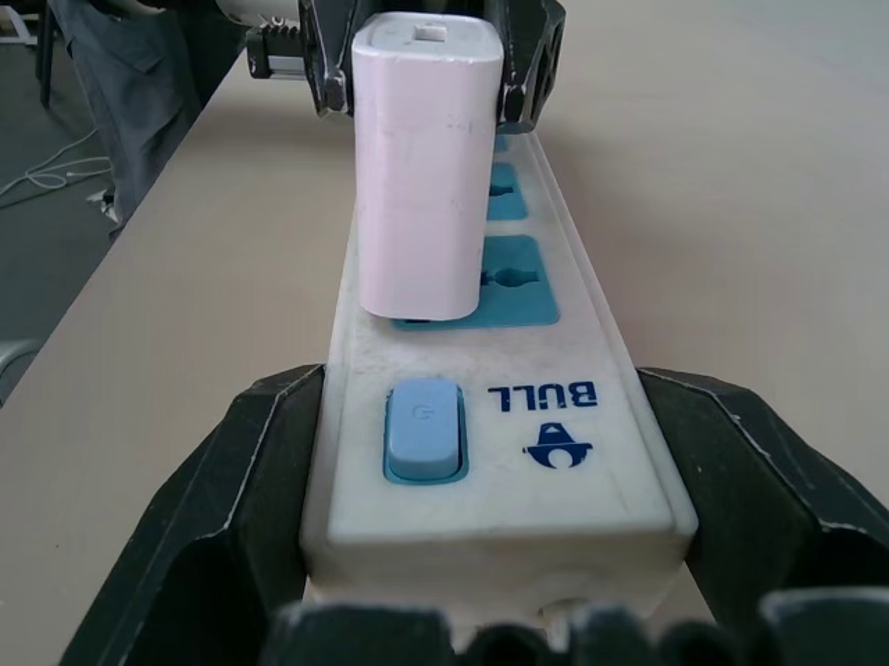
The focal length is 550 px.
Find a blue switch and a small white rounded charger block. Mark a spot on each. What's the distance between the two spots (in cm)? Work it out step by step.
Blue switch: pixel (424, 410), depth ≈ 8.4 cm
Small white rounded charger block: pixel (427, 70), depth ≈ 7.9 cm
Gap across the image ≈ 5.0 cm
Depth gap = 8.4 - 7.9 = 0.5 cm
Distance = √(gap across the image² + depth gap²) = √(5.0² + 0.5²) = 5.0 cm
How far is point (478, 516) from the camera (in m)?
0.075
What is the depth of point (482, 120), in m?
0.083
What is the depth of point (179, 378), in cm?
14.0
